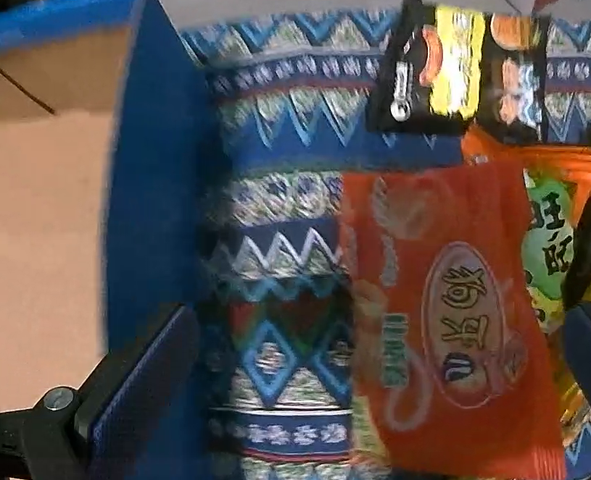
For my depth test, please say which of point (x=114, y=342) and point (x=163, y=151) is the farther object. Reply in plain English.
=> Point (x=163, y=151), I'd say.
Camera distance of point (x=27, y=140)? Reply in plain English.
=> 28.6 cm.
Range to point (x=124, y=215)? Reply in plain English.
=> Approximately 15.8 cm.
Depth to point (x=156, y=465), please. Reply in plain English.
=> Around 16.3 cm.
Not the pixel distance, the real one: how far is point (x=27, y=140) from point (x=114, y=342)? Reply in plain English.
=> The distance is about 22.4 cm.
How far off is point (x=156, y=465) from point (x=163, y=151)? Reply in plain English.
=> 13.7 cm
